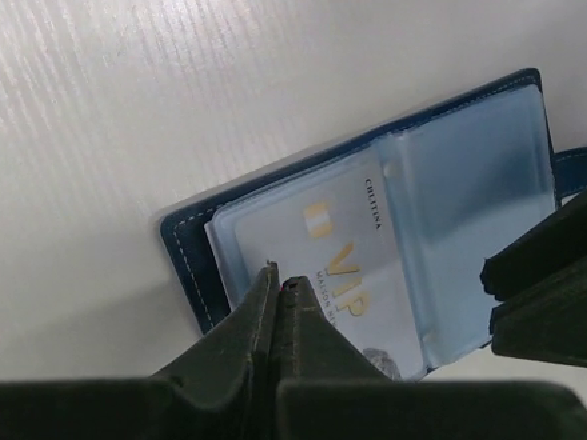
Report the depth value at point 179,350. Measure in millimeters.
Approximately 166 mm.
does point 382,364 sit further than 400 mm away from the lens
no
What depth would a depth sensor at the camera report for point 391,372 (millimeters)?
Maybe 195 mm.
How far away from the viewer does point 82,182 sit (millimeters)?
Estimated at 145 mm.
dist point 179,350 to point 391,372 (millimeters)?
~80 mm
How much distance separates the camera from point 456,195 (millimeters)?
About 191 mm from the camera.
